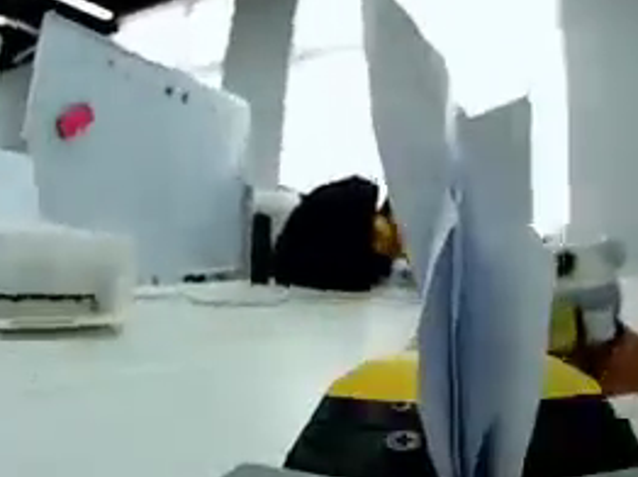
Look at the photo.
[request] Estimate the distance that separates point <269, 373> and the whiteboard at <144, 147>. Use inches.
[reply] 35.5 inches
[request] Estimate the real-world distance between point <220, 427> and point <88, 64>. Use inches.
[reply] 40.5 inches
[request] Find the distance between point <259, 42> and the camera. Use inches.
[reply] 139.1 inches
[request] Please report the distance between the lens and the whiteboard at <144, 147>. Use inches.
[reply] 53.6 inches
